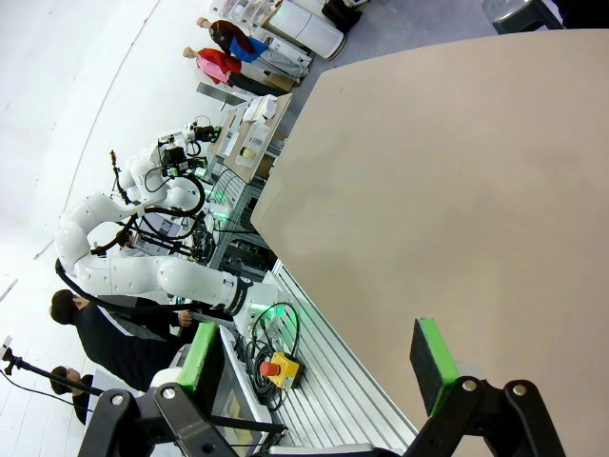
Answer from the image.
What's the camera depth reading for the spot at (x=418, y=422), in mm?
373

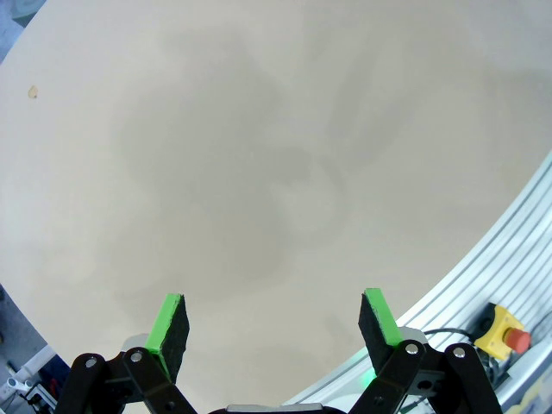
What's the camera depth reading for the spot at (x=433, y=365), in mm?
91

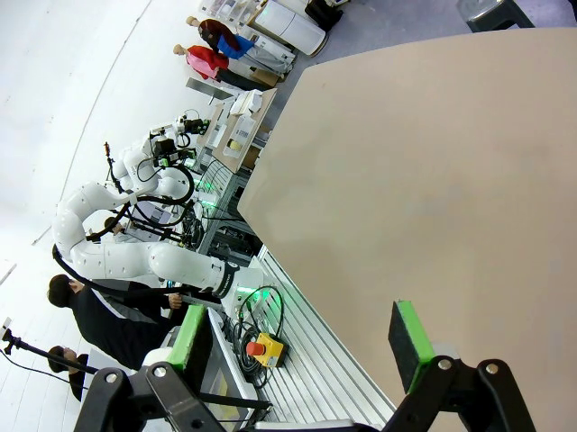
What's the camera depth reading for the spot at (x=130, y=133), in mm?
4577

